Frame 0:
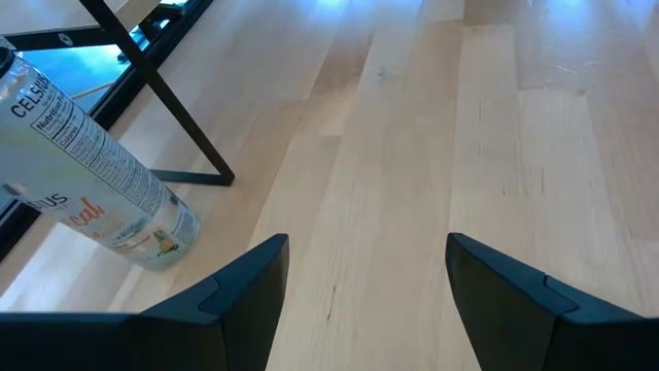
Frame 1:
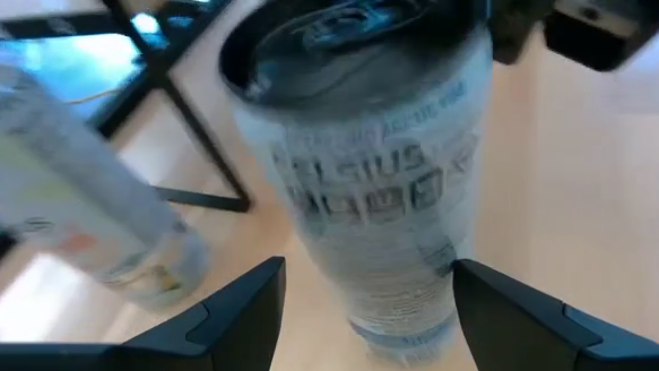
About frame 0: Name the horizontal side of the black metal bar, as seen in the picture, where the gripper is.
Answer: right
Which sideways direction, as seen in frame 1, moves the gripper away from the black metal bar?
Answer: right
